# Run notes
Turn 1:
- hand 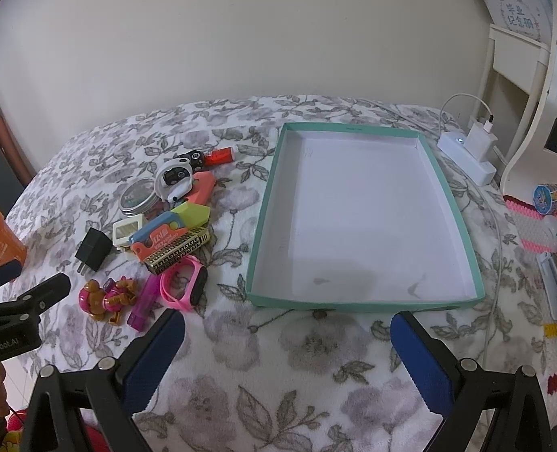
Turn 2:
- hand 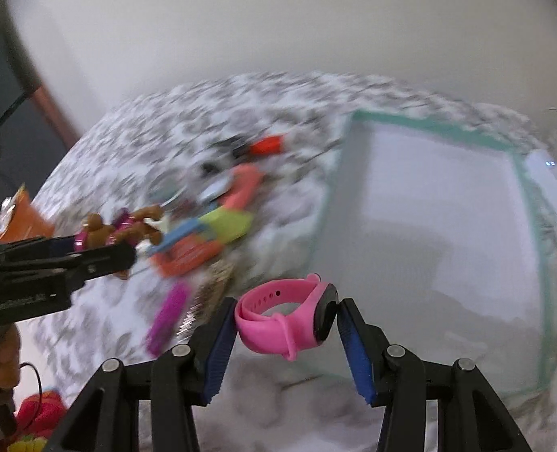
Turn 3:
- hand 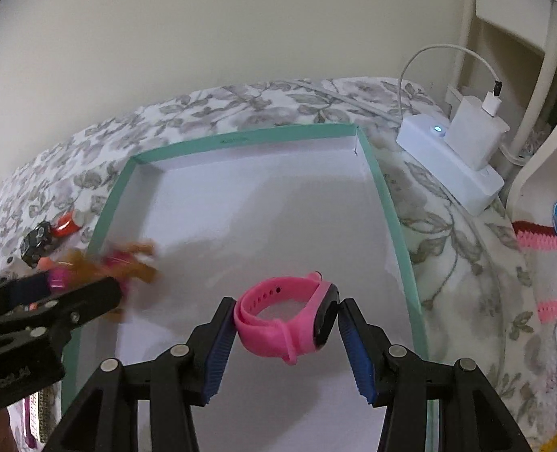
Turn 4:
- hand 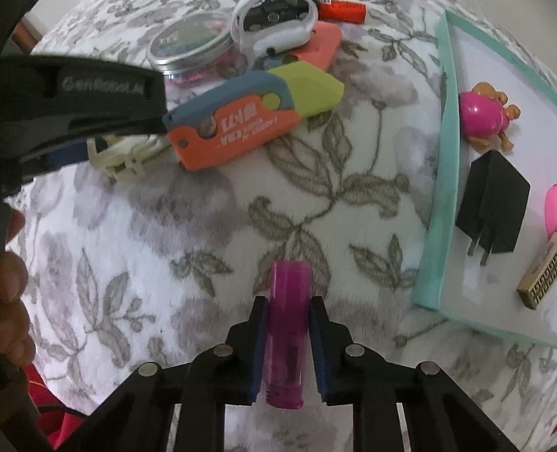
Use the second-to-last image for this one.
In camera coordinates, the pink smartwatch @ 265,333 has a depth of 9.5 cm.
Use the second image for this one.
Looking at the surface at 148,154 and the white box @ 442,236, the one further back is the surface at 148,154.
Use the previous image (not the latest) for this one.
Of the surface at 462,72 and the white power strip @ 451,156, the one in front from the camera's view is the white power strip @ 451,156.
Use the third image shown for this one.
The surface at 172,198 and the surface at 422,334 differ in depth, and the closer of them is the surface at 422,334.
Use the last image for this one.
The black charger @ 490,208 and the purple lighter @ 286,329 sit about 12.9 cm from each other.
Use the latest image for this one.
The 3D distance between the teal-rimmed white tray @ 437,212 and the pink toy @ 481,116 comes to 7.3 cm.
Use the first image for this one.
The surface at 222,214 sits 30.9 cm from the camera.
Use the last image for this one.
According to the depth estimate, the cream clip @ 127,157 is 13.0 cm from the camera.
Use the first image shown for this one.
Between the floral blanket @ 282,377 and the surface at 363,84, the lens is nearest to the floral blanket @ 282,377.
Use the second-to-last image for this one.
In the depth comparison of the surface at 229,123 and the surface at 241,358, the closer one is the surface at 241,358.
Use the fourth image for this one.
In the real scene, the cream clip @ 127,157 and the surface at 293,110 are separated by 10.3 cm, point to point.
